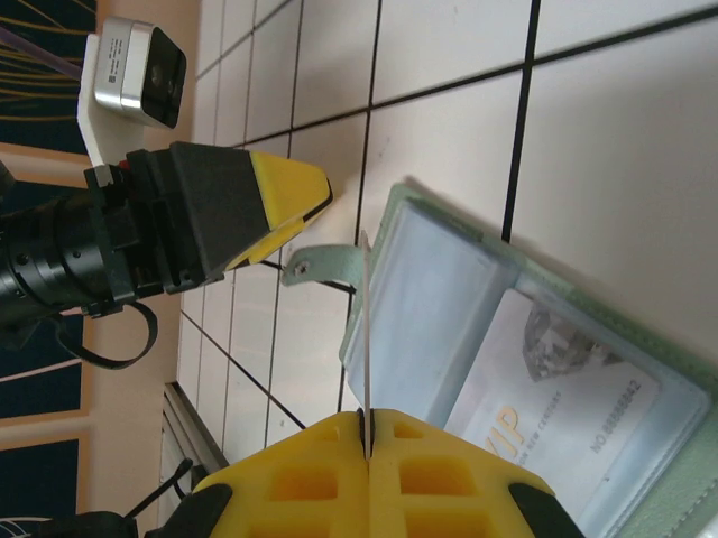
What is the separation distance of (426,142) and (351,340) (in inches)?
4.47

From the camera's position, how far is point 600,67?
0.137m

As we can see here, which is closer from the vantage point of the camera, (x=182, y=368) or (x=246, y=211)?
(x=246, y=211)

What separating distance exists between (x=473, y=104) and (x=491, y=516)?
0.529 ft

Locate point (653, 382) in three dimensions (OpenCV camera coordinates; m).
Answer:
(0.078, 0.029, 0.117)

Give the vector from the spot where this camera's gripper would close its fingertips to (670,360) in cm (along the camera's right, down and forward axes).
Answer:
(8.1, -1.1, 2.4)

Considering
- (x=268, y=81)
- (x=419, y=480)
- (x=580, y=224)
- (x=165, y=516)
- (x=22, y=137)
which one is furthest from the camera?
(x=165, y=516)

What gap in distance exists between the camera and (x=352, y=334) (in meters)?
0.249

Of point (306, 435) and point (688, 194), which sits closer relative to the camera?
point (306, 435)

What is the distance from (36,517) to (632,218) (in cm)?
78.9

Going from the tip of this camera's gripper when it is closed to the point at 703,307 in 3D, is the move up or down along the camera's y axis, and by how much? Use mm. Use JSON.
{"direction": "up", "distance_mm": 26}

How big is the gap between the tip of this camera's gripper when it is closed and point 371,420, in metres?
0.013

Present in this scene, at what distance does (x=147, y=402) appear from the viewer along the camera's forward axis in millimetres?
662

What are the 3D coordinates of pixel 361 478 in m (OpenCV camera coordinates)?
(0.000, 0.030, 0.064)

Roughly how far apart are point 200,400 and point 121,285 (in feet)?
1.187

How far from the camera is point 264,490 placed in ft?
0.206

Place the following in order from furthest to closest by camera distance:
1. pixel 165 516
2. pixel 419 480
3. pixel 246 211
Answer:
pixel 165 516, pixel 246 211, pixel 419 480

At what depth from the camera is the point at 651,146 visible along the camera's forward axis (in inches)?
4.89

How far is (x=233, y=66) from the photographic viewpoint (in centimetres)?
43.6

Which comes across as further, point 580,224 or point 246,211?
point 246,211

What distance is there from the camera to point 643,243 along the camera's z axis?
0.126 metres

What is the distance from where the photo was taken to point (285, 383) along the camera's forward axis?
12.64 inches

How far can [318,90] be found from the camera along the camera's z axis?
29.0cm

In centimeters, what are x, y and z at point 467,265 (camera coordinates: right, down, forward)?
(4.2, -0.3, 17.2)

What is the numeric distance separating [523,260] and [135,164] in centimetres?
17.1

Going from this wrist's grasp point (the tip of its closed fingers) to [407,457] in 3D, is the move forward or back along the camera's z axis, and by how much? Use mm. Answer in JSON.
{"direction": "back", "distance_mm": 23}

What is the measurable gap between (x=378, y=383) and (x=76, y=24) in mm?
614
